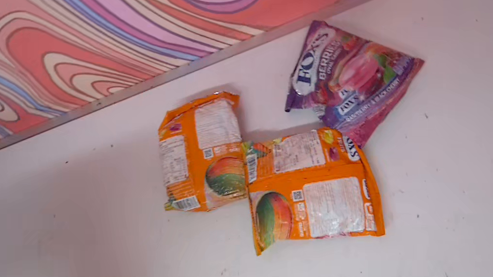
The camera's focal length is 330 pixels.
Query: Holding the camera still, in which sideways direction must the purple pouch seen at column 351, row 76 be moved to be centred in the image?
Result: left
Query: Image-space vertical direction needed to move the purple pouch seen at column 351, row 76 onto the orange pouch seen at column 312, row 182: up or down?
Result: down
Query: Would the orange pouch seen at column 312, row 182 turn out too wide for fingers spreading to 6 centimetres?
Result: yes
Query: Is the purple pouch seen at column 351, row 76 under 30 centimetres across?
Result: yes
